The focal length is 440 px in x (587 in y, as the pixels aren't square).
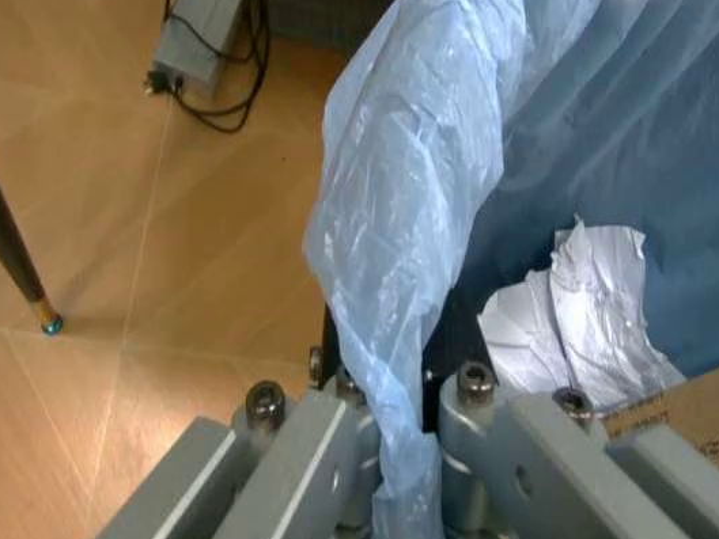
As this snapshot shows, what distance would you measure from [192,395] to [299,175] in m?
0.404

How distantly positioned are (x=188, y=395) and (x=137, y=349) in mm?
117

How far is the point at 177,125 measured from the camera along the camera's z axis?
964 mm

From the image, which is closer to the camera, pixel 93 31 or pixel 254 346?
pixel 254 346

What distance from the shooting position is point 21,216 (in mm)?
843

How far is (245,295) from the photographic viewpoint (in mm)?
867

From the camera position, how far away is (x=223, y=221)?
2.988 ft

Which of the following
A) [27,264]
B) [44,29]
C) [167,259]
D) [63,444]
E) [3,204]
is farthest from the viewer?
[44,29]

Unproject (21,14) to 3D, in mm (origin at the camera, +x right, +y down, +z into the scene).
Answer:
(-755, -428, 975)

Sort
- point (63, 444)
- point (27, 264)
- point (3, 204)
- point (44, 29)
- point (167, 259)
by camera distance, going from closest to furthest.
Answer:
point (3, 204)
point (27, 264)
point (63, 444)
point (167, 259)
point (44, 29)

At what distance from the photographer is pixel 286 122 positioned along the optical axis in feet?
3.288

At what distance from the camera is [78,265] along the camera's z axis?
83.7 centimetres

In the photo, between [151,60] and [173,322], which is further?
[151,60]

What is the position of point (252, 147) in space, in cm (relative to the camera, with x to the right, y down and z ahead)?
(-23.5, -20.1, 97.3)

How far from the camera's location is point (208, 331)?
835mm

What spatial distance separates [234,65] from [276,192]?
0.277 metres

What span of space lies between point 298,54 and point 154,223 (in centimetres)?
45.5

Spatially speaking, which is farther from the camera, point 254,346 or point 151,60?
point 151,60

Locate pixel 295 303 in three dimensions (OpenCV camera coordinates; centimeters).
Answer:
(-12.5, 5.1, 87.9)

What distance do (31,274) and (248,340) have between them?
350 mm

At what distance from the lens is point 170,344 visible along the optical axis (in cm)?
82.1

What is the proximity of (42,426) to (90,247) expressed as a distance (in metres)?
0.257

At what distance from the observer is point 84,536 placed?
694mm
